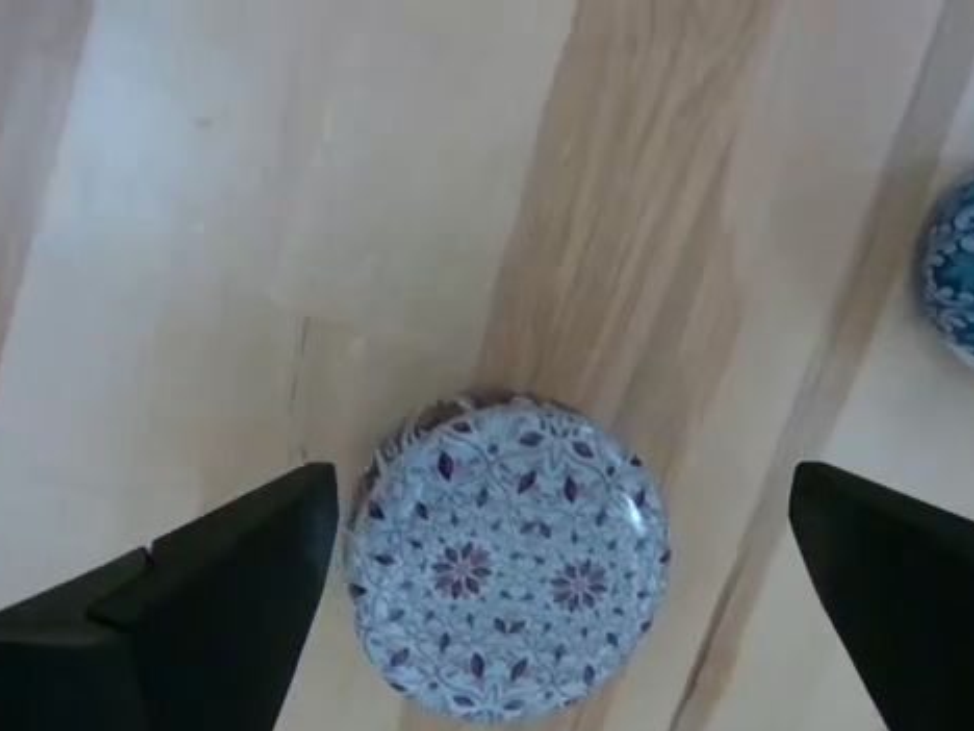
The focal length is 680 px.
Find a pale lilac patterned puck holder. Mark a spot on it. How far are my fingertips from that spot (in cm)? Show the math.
Where the fingertips would meet: pixel (571, 500), depth ~ 11.0 cm
Pale lilac patterned puck holder: pixel (510, 542), depth ~ 11.5 cm
Ahead = object depth - fingertip depth = 11.5 - 11.0 = 0.5 cm
Right of the fingertips ~ -1.0 cm
Down from the fingertips ~ 0.8 cm
Straight-line distance = sqrt(ahead**2 + right**2 + down**2) = sqrt(0.5**2 + (-1.0)**2 + 0.8**2) = 1.4 cm
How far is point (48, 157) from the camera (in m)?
0.124
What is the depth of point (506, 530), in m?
0.114
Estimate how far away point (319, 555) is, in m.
0.099
